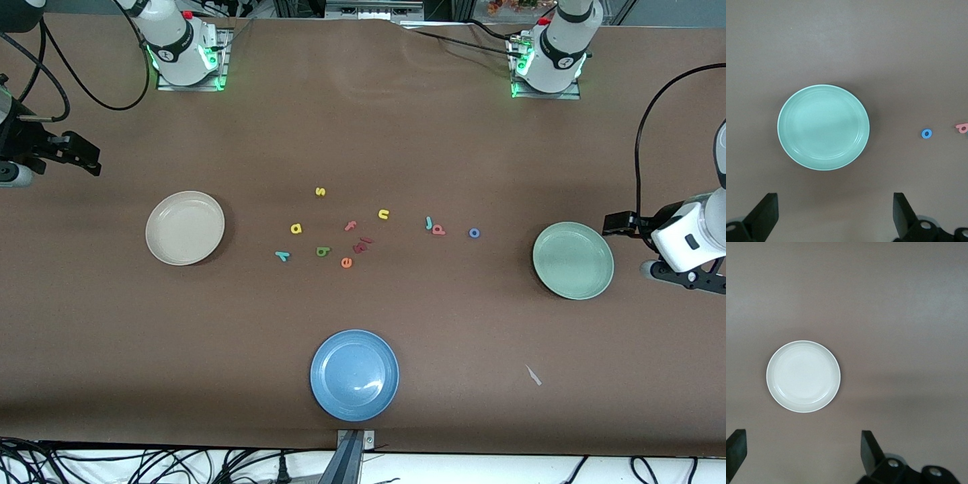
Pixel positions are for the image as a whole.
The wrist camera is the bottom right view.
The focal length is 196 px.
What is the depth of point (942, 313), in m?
0.517
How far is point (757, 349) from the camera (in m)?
0.536
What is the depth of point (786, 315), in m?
0.520
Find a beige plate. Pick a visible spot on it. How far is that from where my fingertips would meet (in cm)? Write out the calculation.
Where the fingertips would meet: pixel (805, 434), depth ~ 16.4 cm
Beige plate: pixel (803, 376), depth ~ 54.2 cm
Forward = object depth - fingertip depth = 54.2 - 16.4 = 37.8 cm
Right of the fingertips ~ -3.1 cm
Down from the fingertips ~ -2.5 cm
Straight-line distance = sqrt(forward**2 + right**2 + down**2) = sqrt(37.8**2 + (-3.1)**2 + (-2.5)**2) = 38.0 cm
